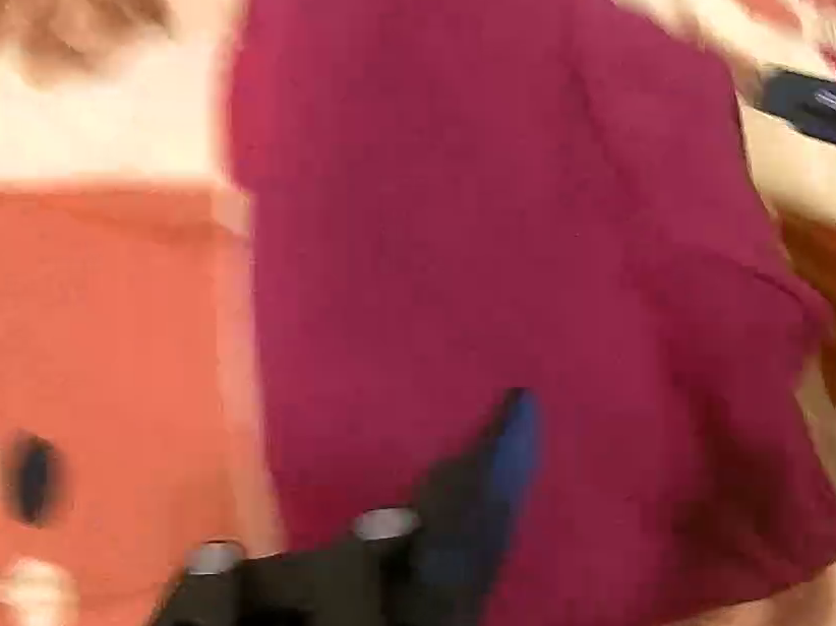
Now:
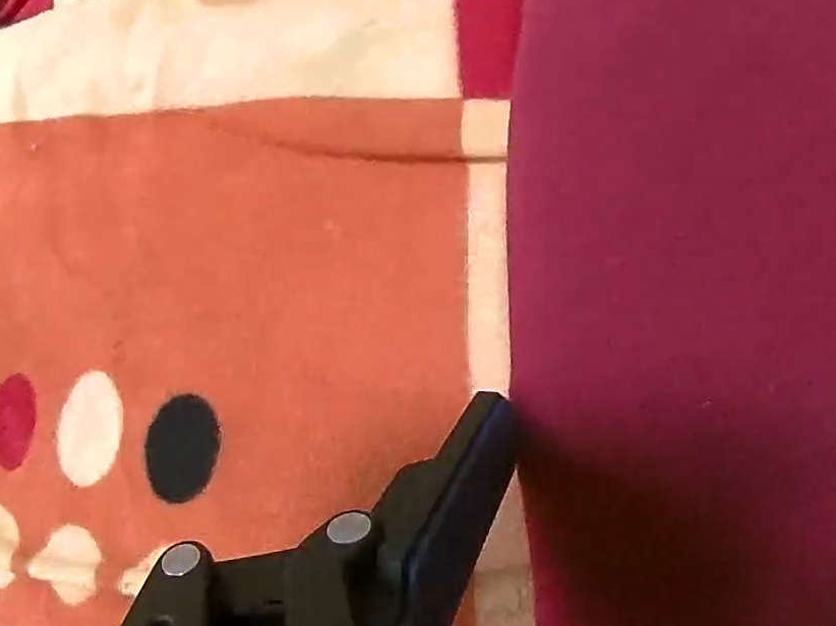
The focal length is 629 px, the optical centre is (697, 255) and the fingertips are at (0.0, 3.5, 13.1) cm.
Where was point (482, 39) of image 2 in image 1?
[229, 132]
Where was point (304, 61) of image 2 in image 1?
[96, 145]
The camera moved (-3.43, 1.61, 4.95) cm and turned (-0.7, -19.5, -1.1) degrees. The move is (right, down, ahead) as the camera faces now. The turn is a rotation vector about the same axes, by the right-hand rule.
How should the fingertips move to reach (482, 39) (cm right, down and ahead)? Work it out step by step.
Match in image 1: (229, 132)
Lens distortion: too large to triangulate
Estimated depth ≈ 19.1 cm
Right of the camera ≈ -7.1 cm
Down from the camera ≈ -7.2 cm
From the fingertips = (right, down, depth) - fingertips = (-7.1, -7.2, 19.1) - (0.0, 3.5, 13.1) = (-7.1, -10.7, 6.0) cm
Is that point where the fingertips would close? no
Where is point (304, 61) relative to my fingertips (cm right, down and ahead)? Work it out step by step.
Match in image 1: (96, 145)
Lens distortion: too large to triangulate
Estimated depth ≈ 17.2 cm
Right of the camera ≈ -13.0 cm
Down from the camera ≈ -6.4 cm
From the fingertips = (right, down, depth) - fingertips = (-13.0, -6.4, 17.2) - (0.0, 3.5, 13.1) = (-13.0, -9.9, 4.1) cm
Is that point where the fingertips would close? no
